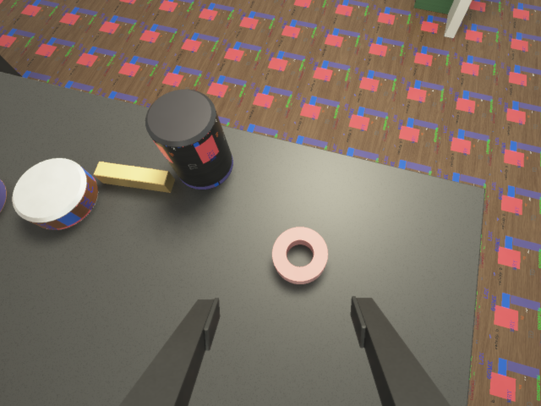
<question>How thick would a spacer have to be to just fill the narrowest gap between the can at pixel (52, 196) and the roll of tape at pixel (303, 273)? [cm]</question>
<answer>23.5 centimeters</answer>
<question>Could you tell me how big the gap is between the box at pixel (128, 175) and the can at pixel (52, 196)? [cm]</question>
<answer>0.6 centimeters</answer>
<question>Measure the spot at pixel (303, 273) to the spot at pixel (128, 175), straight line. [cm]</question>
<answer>24.8 centimeters</answer>
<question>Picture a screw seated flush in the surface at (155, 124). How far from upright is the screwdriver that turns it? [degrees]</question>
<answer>0 degrees</answer>
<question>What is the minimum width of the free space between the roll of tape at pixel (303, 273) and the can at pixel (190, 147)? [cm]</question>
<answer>10.8 centimeters</answer>
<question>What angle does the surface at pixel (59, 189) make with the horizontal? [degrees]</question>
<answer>0 degrees</answer>
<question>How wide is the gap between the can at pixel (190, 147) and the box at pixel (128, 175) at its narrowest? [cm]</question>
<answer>0.6 centimeters</answer>
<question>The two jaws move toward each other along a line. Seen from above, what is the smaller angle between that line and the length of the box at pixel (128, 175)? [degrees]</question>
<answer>10 degrees</answer>
